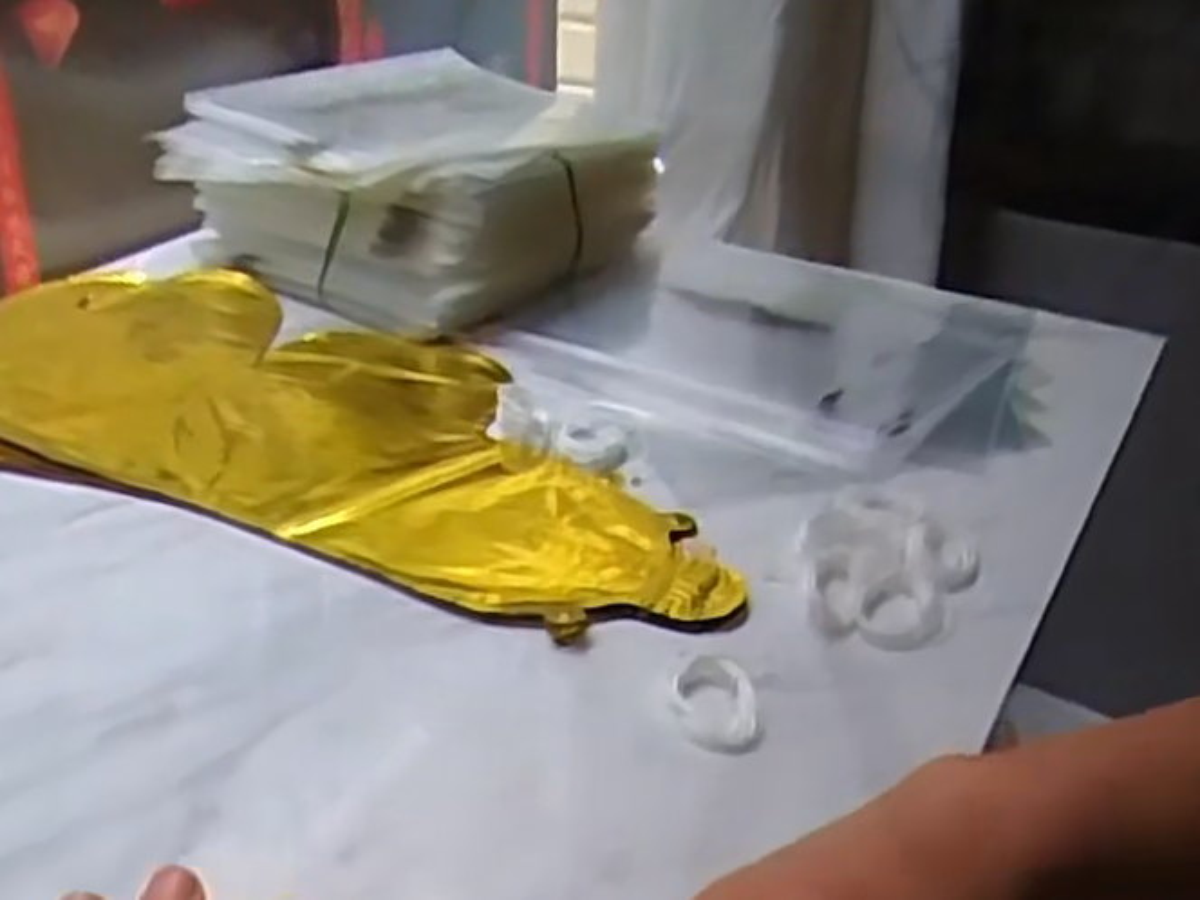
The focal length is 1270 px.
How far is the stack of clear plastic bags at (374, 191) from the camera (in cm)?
81.2
